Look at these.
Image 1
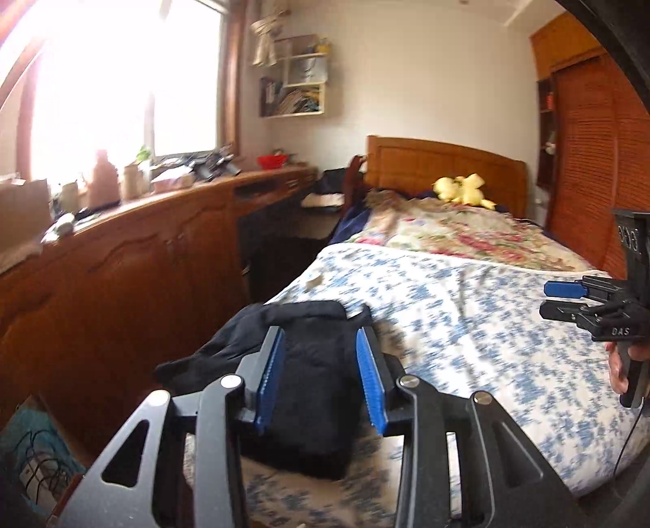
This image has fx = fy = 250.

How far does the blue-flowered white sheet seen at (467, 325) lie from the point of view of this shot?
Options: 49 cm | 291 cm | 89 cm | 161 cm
49 cm
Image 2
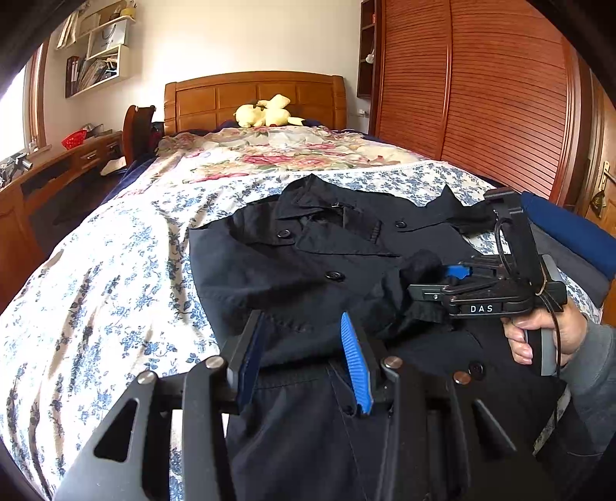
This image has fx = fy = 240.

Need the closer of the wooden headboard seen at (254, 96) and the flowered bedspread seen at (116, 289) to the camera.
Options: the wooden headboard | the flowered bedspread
the flowered bedspread
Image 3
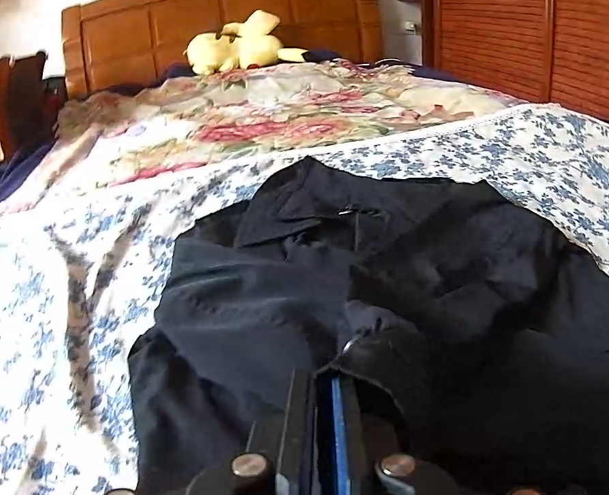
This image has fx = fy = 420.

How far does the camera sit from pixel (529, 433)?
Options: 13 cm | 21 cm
21 cm
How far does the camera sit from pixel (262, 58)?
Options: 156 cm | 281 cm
156 cm
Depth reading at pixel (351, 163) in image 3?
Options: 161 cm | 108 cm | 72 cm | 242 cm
72 cm
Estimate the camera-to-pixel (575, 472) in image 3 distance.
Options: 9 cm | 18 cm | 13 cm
18 cm
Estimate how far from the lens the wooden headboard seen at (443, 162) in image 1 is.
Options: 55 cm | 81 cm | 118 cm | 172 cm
172 cm
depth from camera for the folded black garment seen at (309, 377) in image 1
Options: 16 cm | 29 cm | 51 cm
29 cm
